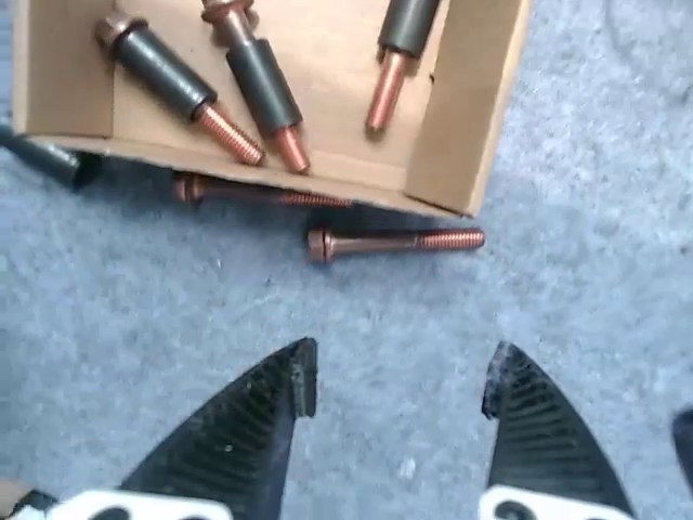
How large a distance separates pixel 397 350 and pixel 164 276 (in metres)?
0.11

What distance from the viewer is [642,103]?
0.655 ft

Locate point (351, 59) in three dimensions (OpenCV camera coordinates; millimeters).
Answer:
(-3, -80, 195)

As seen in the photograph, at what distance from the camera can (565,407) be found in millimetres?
99

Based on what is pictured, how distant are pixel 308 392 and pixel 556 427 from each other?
0.05 metres

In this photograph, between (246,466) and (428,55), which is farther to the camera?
(428,55)

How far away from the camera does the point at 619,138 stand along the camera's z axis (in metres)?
0.20

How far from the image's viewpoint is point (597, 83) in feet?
0.65

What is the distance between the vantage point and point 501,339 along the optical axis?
0.733 feet

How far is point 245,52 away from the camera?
18.1 centimetres

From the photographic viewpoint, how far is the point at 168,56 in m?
0.18

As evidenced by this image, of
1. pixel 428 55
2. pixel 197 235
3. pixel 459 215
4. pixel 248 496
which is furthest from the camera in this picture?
pixel 197 235

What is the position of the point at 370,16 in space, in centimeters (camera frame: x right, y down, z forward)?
(0.5, -9.5, 19.2)

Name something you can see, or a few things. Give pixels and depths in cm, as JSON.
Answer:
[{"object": "long copper-coloured metal bolt", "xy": [395, 242], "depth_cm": 20.5}, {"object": "brown cardboard box", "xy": [468, 119], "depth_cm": 16.3}]

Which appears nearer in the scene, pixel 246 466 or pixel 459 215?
pixel 246 466

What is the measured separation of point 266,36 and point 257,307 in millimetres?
114

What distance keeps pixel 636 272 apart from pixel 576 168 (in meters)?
0.05

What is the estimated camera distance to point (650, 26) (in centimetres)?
19.3
